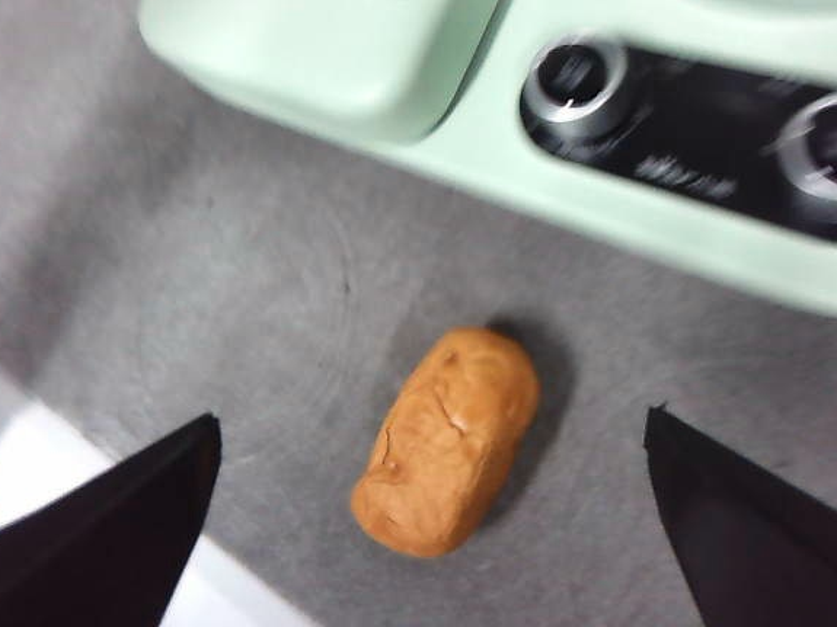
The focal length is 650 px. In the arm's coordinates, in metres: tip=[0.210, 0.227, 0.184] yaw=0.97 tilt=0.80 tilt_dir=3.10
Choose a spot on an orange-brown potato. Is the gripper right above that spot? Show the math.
Orange-brown potato: at (460, 415)
Spot straight below the gripper: (626, 454)
Error right in the picture ≈ -0.050 m
Error up in the picture ≈ 0.012 m
Picture right, in the arm's axes = (cos(yaw), sin(yaw)) = (cos(0.97), sin(0.97)) = (0.565, 0.825)
Picture up, in the arm's axes = (-sin(yaw), cos(yaw)) = (-0.825, 0.565)
Move = error right · picture right + error up · picture up = -0.050 · (0.565, 0.825) + 0.012 · (-0.825, 0.565) = (-0.038, -0.034) m
Goal = tip + move = (0.210, 0.227) + (-0.038, -0.034) = (0.172, 0.193) m
Length of the move = √((-0.038)² + (-0.034)²) = 0.051 m
Lined up (within 0.02 m)? 0.051 ≥ 0.02, so no
